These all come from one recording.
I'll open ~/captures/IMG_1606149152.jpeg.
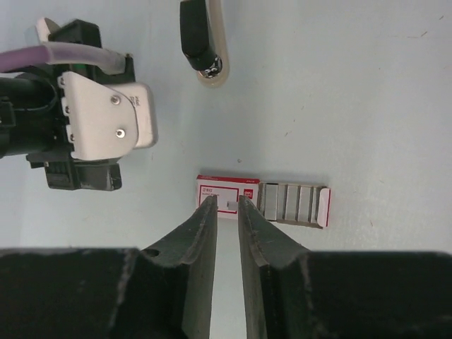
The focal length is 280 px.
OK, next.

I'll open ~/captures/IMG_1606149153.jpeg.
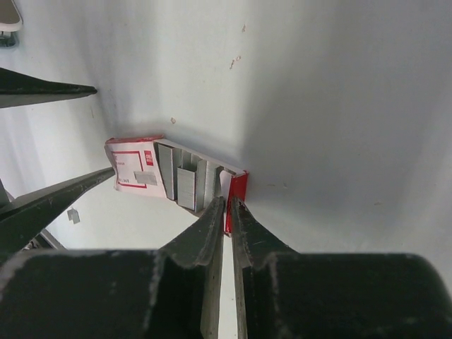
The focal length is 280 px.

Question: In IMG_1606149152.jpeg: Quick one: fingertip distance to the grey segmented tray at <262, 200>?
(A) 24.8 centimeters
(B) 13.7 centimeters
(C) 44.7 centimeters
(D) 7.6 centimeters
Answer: B

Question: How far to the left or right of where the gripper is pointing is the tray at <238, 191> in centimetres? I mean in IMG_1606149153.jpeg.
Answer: right 0.7 centimeters

